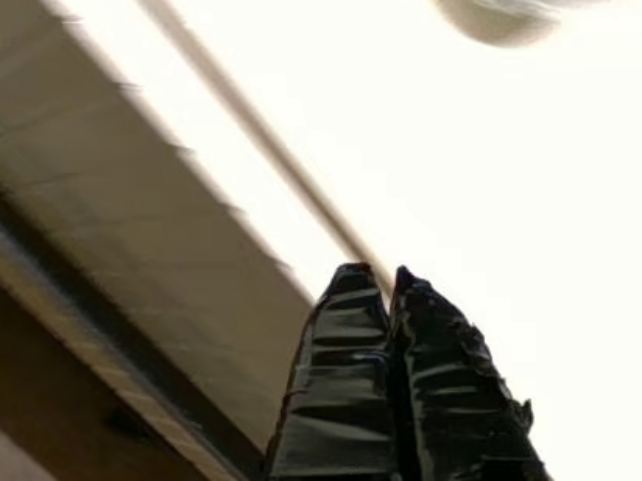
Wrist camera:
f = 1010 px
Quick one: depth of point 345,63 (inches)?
Depth: 11.7in.
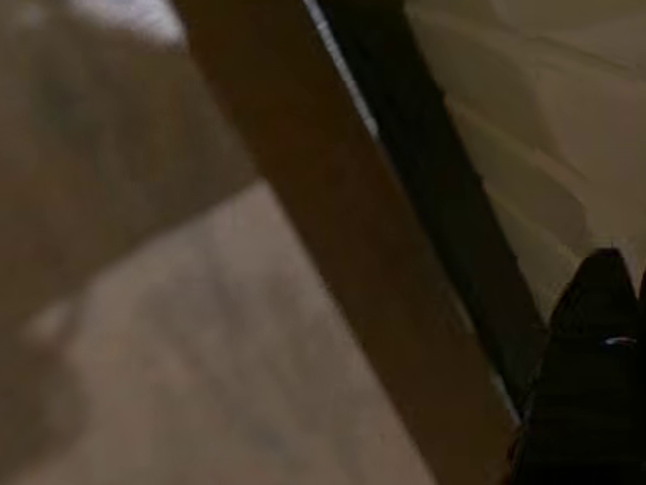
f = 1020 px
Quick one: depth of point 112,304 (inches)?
Depth: 20.1in.
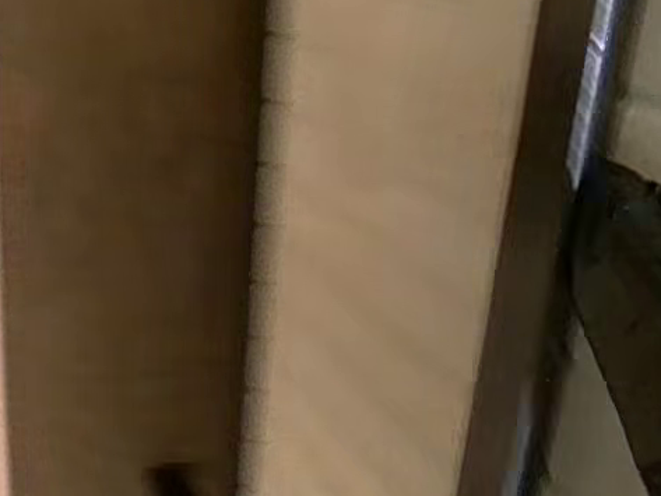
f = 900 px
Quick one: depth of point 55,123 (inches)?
Depth: 14.3in.
